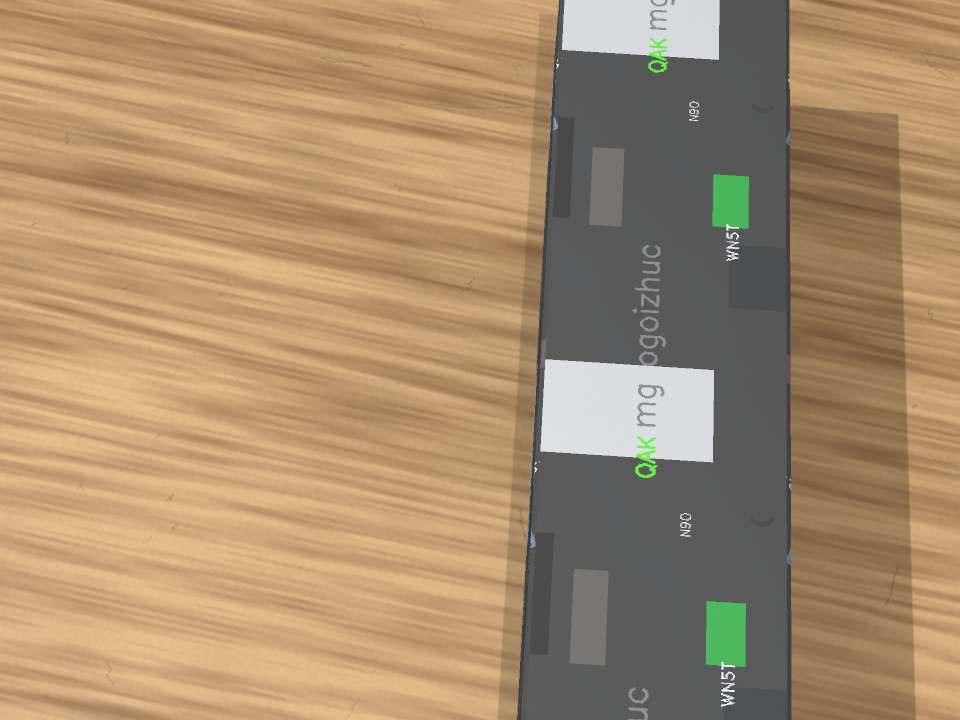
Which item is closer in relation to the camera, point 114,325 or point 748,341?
point 748,341

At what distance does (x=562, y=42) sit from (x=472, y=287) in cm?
5.1

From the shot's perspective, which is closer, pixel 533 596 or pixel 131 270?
pixel 533 596

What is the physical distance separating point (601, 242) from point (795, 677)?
83mm

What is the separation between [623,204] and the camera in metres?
0.48

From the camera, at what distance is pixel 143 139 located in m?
0.54

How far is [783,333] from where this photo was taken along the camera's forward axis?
1.545 ft

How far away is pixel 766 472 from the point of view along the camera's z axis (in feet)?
1.50

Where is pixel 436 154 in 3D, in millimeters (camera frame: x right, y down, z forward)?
(-9, -40, 538)

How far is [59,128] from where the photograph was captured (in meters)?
0.54

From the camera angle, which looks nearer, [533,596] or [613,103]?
[533,596]

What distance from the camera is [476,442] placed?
503mm

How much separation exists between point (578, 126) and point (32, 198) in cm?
11.0

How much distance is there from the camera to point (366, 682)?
477mm

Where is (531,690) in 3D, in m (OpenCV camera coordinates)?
(0.008, 0.052, 0.434)

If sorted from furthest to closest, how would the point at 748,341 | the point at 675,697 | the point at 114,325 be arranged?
the point at 114,325
the point at 748,341
the point at 675,697

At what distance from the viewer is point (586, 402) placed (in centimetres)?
46.2

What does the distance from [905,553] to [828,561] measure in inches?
0.56

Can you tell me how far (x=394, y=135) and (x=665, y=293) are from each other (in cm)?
8.8

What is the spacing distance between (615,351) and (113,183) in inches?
4.65

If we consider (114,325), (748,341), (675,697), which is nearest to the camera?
(675,697)

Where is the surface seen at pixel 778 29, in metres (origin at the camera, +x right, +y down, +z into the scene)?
(0.055, -0.061, 0.507)

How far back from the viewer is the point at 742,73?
501 mm
